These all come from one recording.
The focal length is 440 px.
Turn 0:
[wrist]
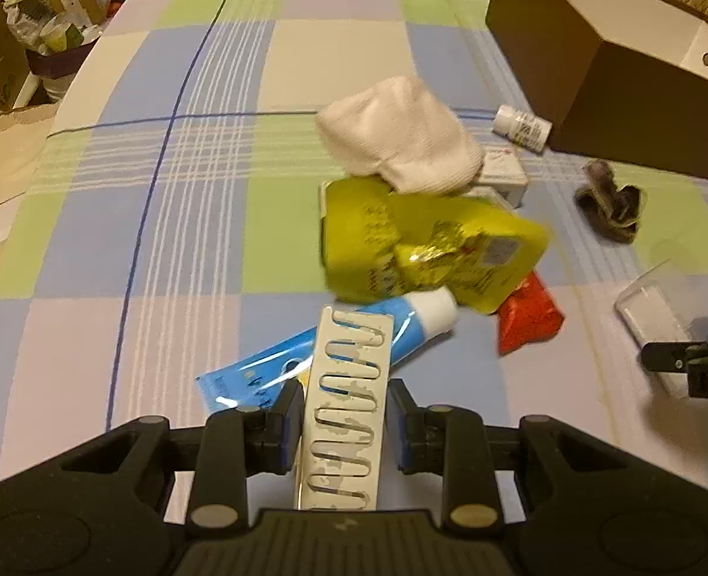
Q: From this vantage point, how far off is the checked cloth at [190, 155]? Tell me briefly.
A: Around 31.3 cm.
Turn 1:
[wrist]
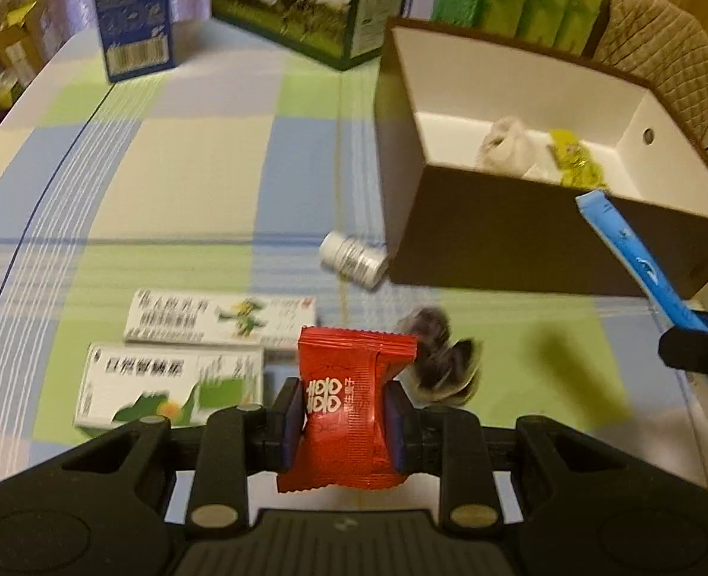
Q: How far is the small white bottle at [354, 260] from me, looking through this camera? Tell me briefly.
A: Depth: 32.3 cm.
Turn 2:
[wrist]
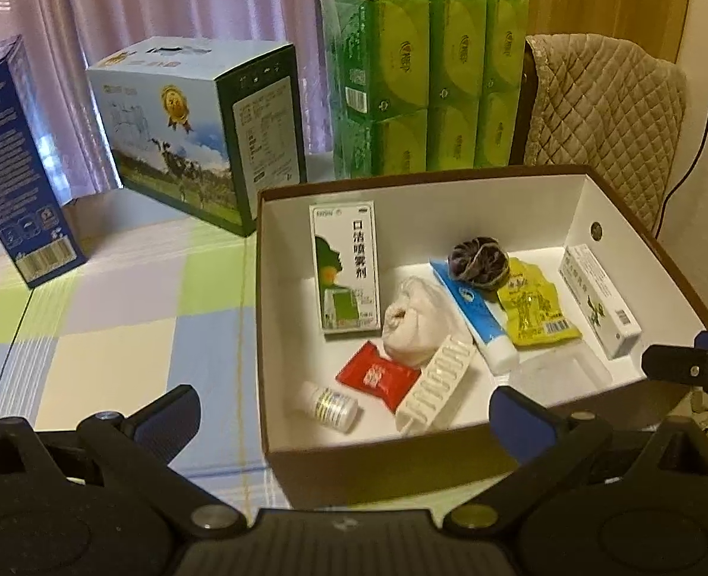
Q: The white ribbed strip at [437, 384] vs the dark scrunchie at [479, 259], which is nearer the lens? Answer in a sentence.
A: That's the white ribbed strip.
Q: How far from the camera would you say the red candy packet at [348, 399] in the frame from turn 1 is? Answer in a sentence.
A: It's about 14.1 cm away.
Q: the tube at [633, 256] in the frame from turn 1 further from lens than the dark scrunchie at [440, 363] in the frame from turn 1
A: nope
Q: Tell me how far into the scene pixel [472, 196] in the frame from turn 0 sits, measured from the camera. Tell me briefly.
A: Somewhere near 26.5 cm.
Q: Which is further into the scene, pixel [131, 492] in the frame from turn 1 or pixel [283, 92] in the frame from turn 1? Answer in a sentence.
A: Pixel [283, 92] in the frame from turn 1 is the farther one.
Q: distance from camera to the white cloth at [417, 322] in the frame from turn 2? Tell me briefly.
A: Around 36.0 cm.
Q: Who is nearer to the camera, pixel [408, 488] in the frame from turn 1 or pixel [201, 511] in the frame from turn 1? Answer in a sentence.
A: Pixel [201, 511] in the frame from turn 1 is nearer.
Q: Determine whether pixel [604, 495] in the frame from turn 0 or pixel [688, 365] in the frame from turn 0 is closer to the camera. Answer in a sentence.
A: It's pixel [604, 495] in the frame from turn 0.
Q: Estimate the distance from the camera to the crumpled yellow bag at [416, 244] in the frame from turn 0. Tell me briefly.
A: 21.9 cm, roughly.
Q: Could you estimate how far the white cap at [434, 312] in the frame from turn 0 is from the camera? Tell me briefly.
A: Looks like 23.0 cm.
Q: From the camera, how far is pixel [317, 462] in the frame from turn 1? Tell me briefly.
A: Depth: 12.9 cm.
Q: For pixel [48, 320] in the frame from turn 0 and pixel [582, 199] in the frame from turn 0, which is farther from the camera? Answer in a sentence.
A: Pixel [582, 199] in the frame from turn 0 sits farther back.
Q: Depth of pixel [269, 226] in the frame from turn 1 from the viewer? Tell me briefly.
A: Approximately 35.9 cm.
